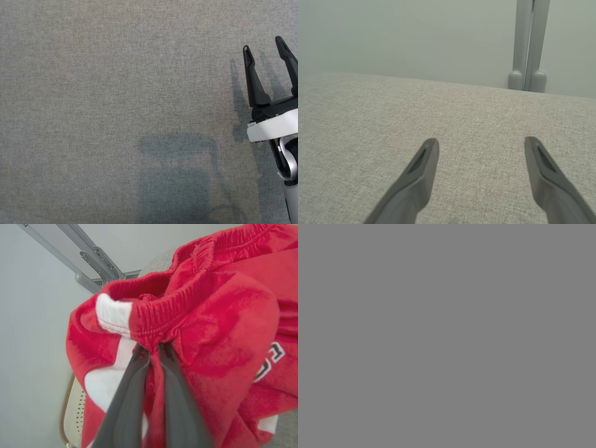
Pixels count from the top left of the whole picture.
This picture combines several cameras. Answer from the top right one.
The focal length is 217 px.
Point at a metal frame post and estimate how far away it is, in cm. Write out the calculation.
Location: (524, 34)
Opposite edges: (514, 27), (545, 30)
Apparent size = √((545 − 514)² + (30 − 27)²) = 31 px
Actual size ≈ 7.1 cm
Distance = focal length × actual size ÷ apparent size = 217 × 7.1 ÷ 31 = 49.7 cm
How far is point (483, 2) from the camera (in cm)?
48.6
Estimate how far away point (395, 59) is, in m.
0.633
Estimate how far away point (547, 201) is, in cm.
8.3
